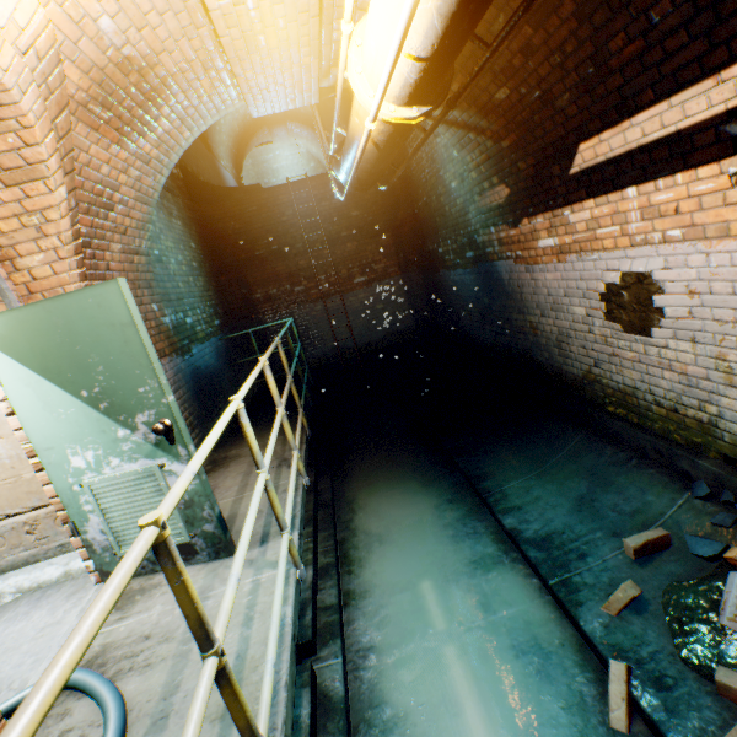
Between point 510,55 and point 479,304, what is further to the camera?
point 479,304

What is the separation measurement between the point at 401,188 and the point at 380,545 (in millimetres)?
7567

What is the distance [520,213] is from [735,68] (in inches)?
97.9

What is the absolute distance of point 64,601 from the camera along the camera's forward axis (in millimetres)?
3063

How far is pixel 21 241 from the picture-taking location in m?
2.85

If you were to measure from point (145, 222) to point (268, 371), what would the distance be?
245cm

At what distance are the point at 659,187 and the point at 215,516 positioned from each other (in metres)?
3.91

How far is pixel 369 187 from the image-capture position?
417 centimetres

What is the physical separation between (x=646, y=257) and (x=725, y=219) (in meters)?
0.66

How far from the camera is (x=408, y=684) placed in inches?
108

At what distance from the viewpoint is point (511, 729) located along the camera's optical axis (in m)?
2.35

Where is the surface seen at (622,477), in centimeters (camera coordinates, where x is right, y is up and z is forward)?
(231, -98, 354)

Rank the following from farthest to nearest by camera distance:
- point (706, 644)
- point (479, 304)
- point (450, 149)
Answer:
point (479, 304), point (450, 149), point (706, 644)

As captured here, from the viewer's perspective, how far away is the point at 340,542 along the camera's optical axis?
438 centimetres

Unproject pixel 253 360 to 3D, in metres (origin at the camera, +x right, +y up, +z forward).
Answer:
(-2.68, 0.20, 9.26)

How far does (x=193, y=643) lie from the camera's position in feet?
7.68

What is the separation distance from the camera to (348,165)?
3748 mm

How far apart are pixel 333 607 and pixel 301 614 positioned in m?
0.31

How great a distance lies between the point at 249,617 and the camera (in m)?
2.41

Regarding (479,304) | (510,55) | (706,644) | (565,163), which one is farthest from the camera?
(479,304)

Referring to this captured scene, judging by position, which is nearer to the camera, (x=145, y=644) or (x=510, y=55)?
(x=145, y=644)

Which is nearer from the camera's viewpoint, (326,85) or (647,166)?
(647,166)

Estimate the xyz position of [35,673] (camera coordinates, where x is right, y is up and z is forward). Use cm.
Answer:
(-200, -183, 245)
